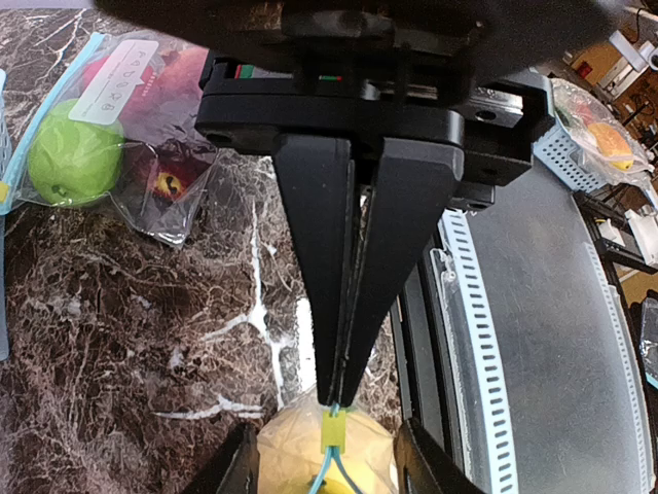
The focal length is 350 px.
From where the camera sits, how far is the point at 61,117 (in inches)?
7.00

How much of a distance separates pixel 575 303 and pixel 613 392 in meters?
0.156

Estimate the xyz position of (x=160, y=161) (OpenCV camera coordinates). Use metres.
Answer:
(-0.102, -0.056, 0.206)

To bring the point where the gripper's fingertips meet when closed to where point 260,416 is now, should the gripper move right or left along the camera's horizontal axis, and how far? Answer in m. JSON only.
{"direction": "left", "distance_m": 0.042}

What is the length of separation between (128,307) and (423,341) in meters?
0.236

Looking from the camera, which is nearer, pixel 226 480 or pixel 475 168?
pixel 226 480

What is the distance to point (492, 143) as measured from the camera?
0.309ft

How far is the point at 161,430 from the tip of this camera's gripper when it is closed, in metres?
0.150

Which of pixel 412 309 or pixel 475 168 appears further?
pixel 412 309

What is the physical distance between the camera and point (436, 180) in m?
0.078

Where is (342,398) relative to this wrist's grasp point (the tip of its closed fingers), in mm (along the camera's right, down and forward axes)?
(4, -9, 8)

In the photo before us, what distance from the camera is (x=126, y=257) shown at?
0.231 m

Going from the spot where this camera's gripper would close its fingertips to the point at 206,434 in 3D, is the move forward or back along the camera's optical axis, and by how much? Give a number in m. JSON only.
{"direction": "forward", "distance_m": 0.102}

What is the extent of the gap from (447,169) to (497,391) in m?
0.299

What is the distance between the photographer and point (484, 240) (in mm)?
388

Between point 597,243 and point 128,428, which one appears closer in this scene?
point 128,428

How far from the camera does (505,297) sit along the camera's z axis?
0.354 metres

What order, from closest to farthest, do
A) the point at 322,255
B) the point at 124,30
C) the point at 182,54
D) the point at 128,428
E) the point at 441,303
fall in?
1. the point at 322,255
2. the point at 128,428
3. the point at 182,54
4. the point at 441,303
5. the point at 124,30

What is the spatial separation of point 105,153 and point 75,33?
12.34 inches

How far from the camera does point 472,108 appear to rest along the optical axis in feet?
0.277

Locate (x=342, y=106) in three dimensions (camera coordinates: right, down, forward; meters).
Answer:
(0.005, -0.034, 0.081)

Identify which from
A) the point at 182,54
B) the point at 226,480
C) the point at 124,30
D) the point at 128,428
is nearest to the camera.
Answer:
the point at 226,480

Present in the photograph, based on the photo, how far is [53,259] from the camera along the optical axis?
8.10 inches

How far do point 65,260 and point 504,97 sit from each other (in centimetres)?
27.2

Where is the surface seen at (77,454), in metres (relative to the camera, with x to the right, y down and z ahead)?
(-0.149, 0.126, 0.155)

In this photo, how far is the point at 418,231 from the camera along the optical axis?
0.270ft

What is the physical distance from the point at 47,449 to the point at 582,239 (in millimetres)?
754
